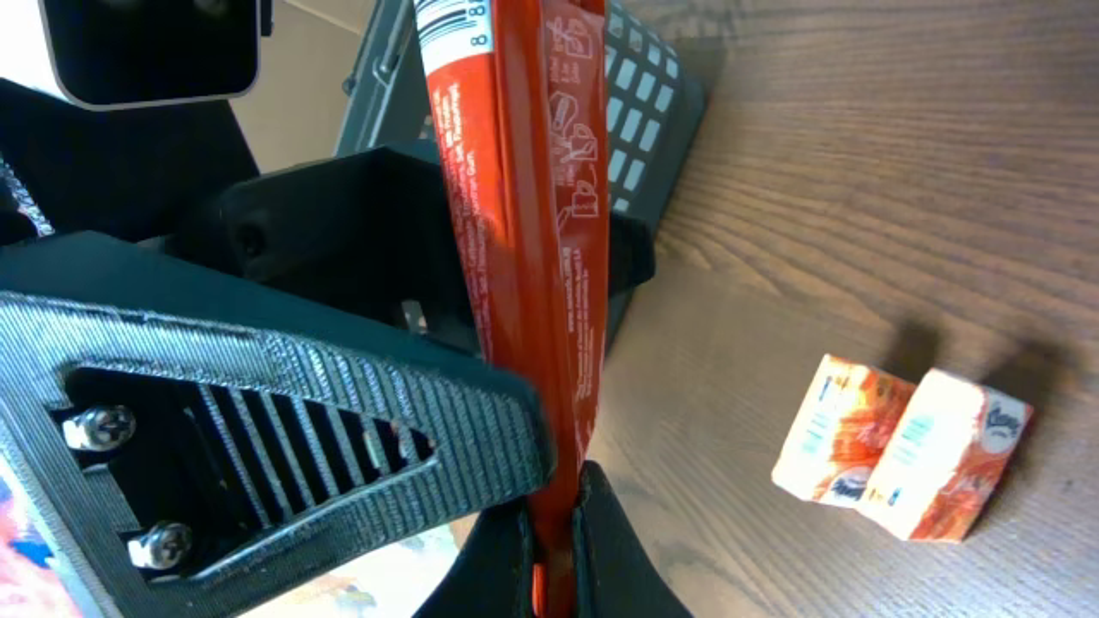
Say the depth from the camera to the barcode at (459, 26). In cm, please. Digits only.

7.6

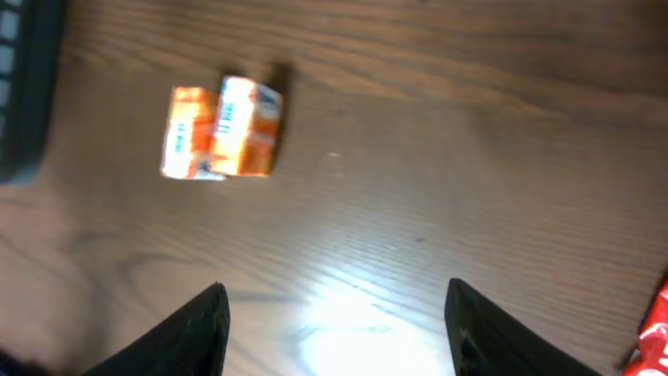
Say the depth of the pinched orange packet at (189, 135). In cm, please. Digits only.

26.9

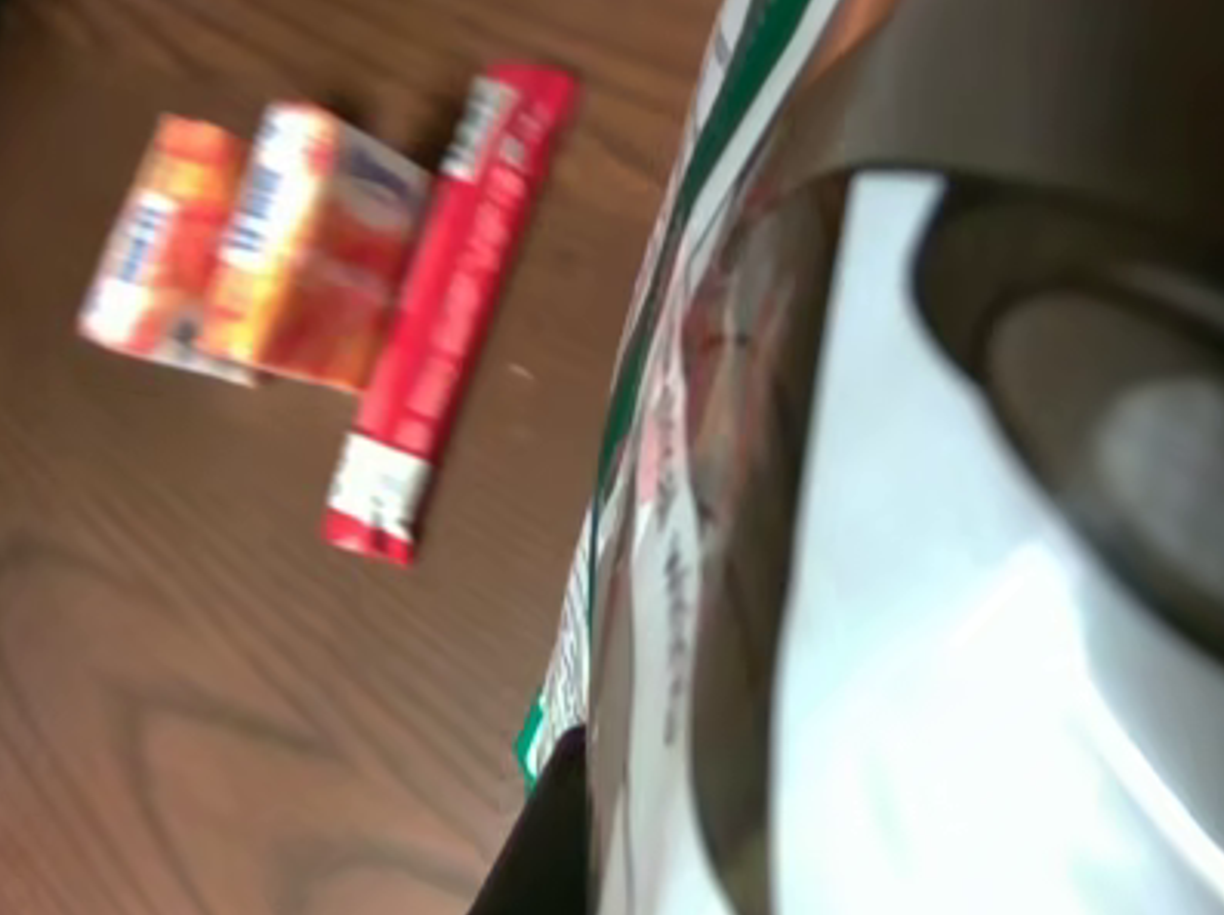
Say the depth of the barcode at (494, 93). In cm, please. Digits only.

30.4

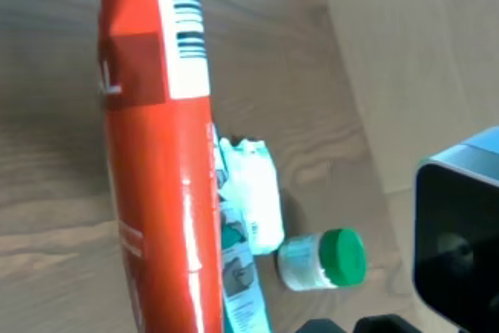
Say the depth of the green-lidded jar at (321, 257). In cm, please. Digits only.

55.6

